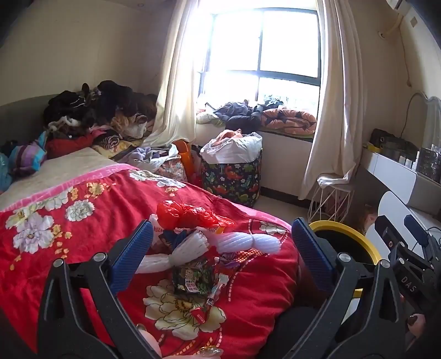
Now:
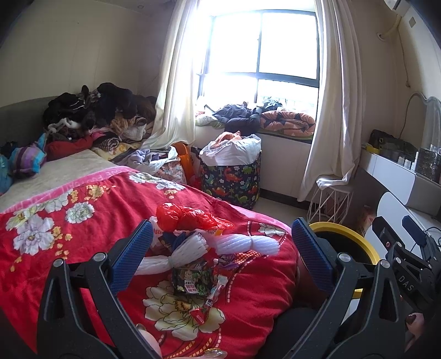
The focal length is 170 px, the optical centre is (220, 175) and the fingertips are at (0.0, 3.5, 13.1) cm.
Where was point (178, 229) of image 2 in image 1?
[179, 227]
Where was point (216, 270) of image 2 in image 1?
[217, 268]
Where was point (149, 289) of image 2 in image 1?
[150, 288]
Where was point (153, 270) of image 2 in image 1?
[154, 269]
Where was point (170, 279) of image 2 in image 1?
[170, 277]
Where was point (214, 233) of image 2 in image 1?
[215, 231]
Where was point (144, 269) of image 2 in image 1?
[145, 268]
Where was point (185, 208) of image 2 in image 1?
[186, 206]
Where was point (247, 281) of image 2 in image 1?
[248, 280]
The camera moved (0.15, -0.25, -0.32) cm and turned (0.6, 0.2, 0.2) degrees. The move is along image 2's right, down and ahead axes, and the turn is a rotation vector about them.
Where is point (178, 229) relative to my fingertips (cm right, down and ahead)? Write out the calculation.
Match in image 1: (179, 227)
Lens distortion: small
Without the rotation = (179, 227) rotated by (-0.6, -0.2, -0.2) degrees = (178, 229)
Parallax in x = 178 - 178 = 0 px, too small to triangulate
Depth ≈ 28.7 cm
Right of the camera ≈ -7.5 cm
Down from the camera ≈ 9.6 cm
From the fingertips = (right, down, depth) - fingertips = (-7.5, 9.6, 28.7) - (0.0, 3.5, 13.1) = (-7.5, 6.1, 15.6) cm
Is that point where the fingertips would close? no
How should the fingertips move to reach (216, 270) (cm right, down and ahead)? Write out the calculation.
Match in image 1: (217, 268)
Lens distortion: too large to triangulate
Depth ≈ 26.2 cm
Right of the camera ≈ -0.7 cm
Down from the camera ≈ 16.4 cm
From the fingertips = (right, down, depth) - fingertips = (-0.7, 16.4, 26.2) - (0.0, 3.5, 13.1) = (-0.7, 12.9, 13.1) cm
Is that point where the fingertips would close? no
